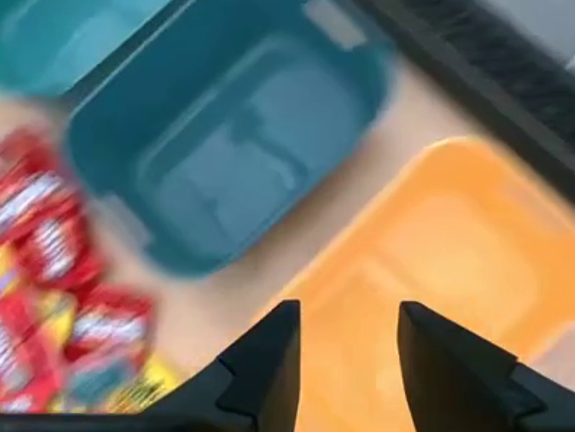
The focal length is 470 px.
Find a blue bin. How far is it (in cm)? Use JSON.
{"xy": [227, 117], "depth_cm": 37.8}
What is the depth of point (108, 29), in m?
0.397
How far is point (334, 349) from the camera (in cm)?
35.2
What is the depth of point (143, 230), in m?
0.336
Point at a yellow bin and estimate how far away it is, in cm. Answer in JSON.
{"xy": [469, 242], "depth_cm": 35.1}
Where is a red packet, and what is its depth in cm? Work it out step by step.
Location: (113, 313)
Edge pixels: (75, 322), (152, 324)
Size in the image = √((152 - 75)² + (324 - 322)²) = 77 px
Actual size ≈ 5.9 cm
Distance from the camera = focal length · actual size / size in the image = 470 · 5.9 / 77 = 36.0 cm
